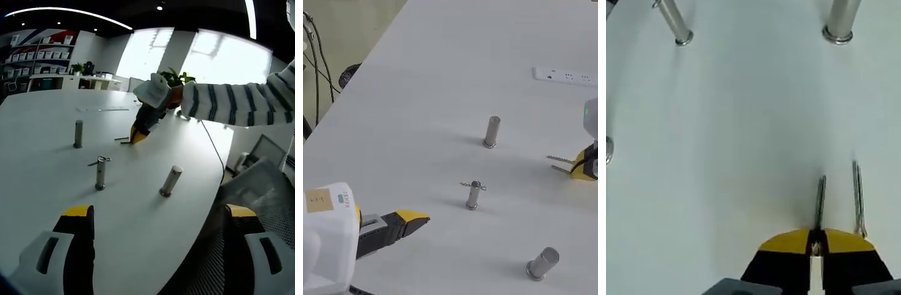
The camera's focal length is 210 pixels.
As seen in the photo, which lies farther from the camera: the spare cotter pin seen at column 856, row 193 or the spot at column 689, row 121? -> Farther: the spot at column 689, row 121
I want to know how far the spot at column 626, row 154 is from the spare cotter pin seen at column 856, row 193. -> approx 0.182 m
Estimate how far the spot at column 689, row 121 lies from the spot at column 875, row 152 in the physical scene. -> They're about 0.136 m apart.
